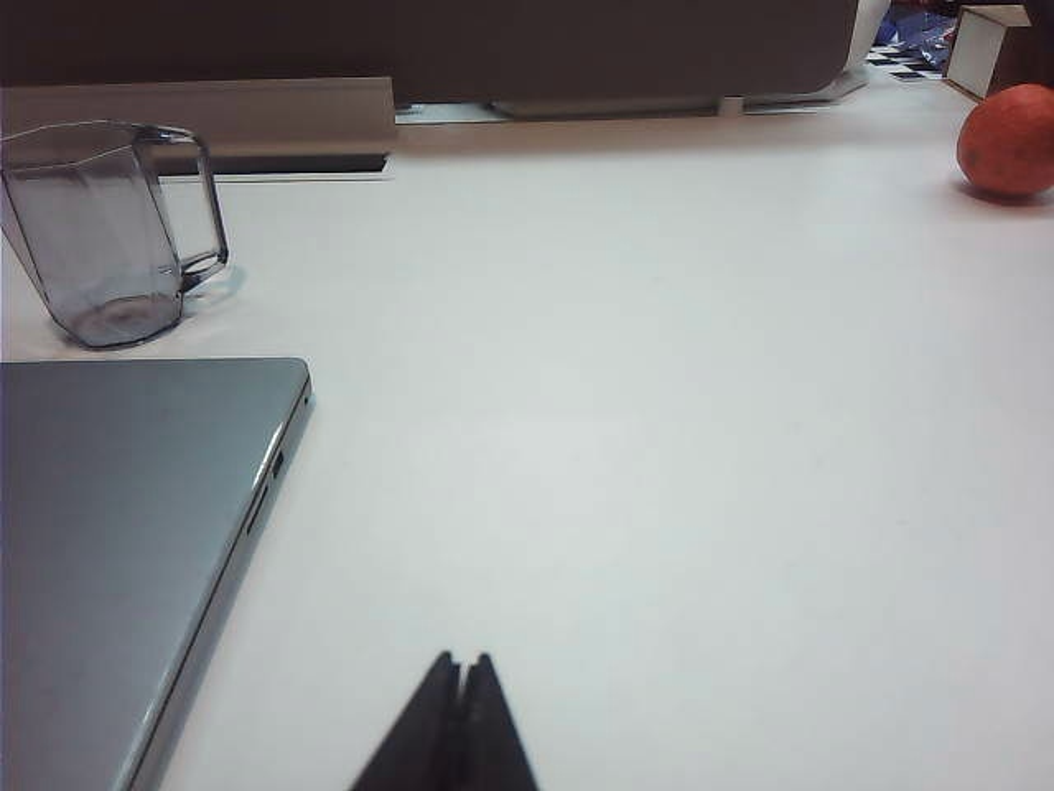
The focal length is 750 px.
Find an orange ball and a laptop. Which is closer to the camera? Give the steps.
Orange ball: at (1008, 139), depth ~ 51.7 cm
Laptop: at (124, 528), depth ~ 26.9 cm
Depths: 26.9 < 51.7
Closer to the camera: laptop
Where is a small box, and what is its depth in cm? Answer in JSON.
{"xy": [997, 46], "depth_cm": 73.0}
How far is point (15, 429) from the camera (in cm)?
31.7
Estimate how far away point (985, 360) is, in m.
0.379
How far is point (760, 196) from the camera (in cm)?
56.2
